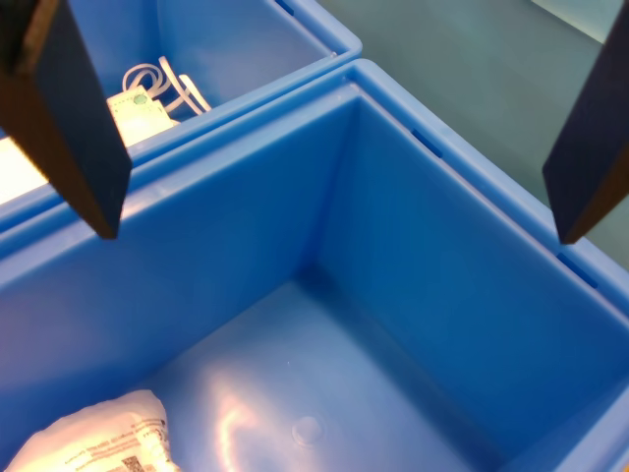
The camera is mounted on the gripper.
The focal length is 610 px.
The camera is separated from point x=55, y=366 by 208 mm.
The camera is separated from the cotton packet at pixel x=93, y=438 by 217 mm.
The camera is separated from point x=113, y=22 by 313 mm.
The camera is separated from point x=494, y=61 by 357 mm.
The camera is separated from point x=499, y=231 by 198 mm.
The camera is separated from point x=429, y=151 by 207 mm.
